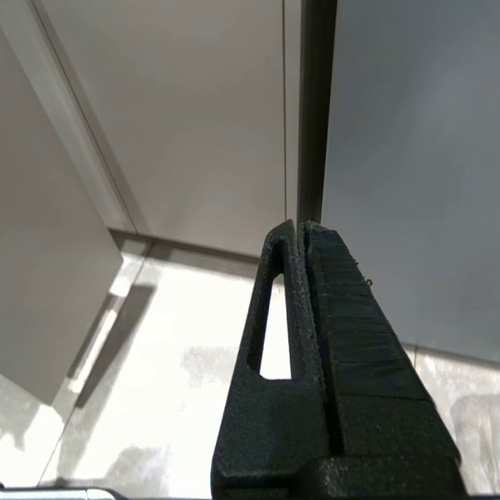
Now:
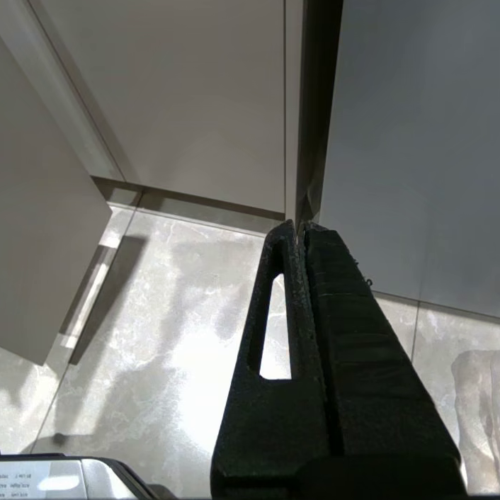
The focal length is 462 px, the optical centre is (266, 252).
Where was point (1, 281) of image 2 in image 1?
[19, 318]
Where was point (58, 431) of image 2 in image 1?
[60, 475]
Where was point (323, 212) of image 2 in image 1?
hidden
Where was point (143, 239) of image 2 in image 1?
[151, 287]
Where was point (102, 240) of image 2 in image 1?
[112, 288]
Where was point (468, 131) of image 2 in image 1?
[446, 176]
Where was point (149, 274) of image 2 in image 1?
[156, 321]
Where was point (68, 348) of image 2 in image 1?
[74, 392]
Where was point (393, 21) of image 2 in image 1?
[375, 83]
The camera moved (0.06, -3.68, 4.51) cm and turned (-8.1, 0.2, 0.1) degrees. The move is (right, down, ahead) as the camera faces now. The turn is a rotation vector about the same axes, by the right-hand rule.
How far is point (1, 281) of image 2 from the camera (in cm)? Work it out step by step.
Same point in image 1: (19, 318)
Lens distortion: small
Without the rotation = (19, 318) rotated by (8.1, -0.2, -0.1) degrees = (19, 253)
Parallax in y = 253 - 281 = -28 px
Pixels from centre = 253 - 252 = 1 px
Depth = (focal length * move down - pixels from centre * move ahead) / parallax = (462 * (-3.68) - 1 * 4.51) / (-28) = (-1700.16 - 4.51) / (-28) = -1704.67 / (-28) = 60.9 cm
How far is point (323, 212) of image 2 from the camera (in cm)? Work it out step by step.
Same point in image 1: hidden, so can't triangulate
Depth by eye ≈ 64.0 cm
